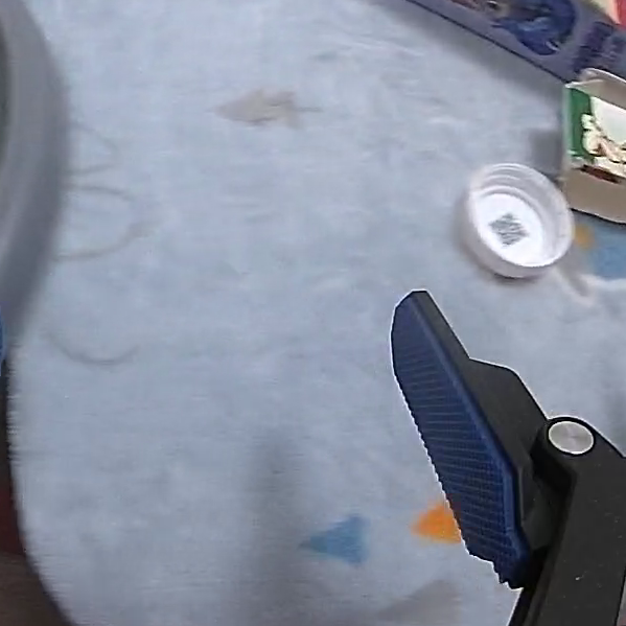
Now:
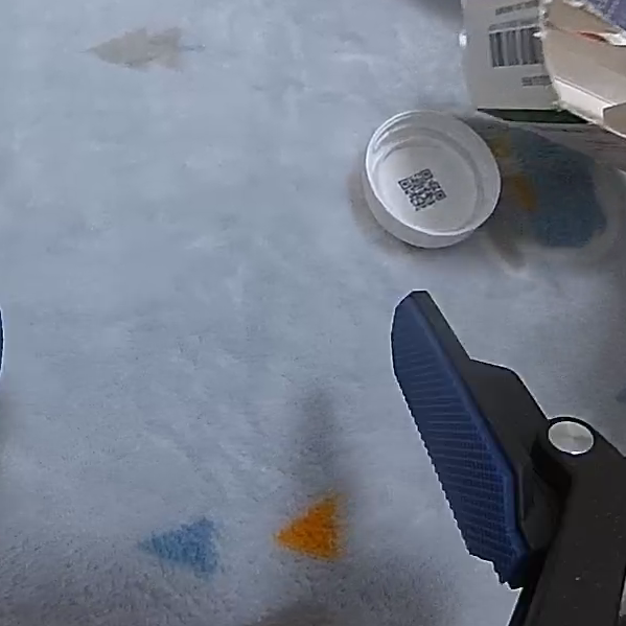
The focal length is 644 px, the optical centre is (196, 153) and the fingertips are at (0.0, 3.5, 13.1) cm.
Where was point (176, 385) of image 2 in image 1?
[323, 403]
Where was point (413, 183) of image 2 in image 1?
[501, 225]
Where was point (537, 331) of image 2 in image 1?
[600, 348]
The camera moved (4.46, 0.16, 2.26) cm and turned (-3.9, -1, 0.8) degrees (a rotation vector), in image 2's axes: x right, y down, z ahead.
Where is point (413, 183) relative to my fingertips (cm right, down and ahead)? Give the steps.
In image 1: (501, 225)
Lens distortion: too large to triangulate
Estimated depth ≈ 17.9 cm
Right of the camera ≈ 6.3 cm
Down from the camera ≈ 0.9 cm
Offset = (right, down, depth) - fingertips = (6.3, 0.9, 17.9) - (0.0, 3.5, 13.1) = (6.3, -2.6, 4.8) cm
Between the fingers? no
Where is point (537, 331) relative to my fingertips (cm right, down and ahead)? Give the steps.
In image 1: (600, 348)
Lens distortion: too large to triangulate
Estimated depth ≈ 15.5 cm
Right of the camera ≈ 9.4 cm
Down from the camera ≈ 4.9 cm
Offset = (right, down, depth) - fingertips = (9.4, 4.9, 15.5) - (0.0, 3.5, 13.1) = (9.4, 1.4, 2.4) cm
Between the fingers? no
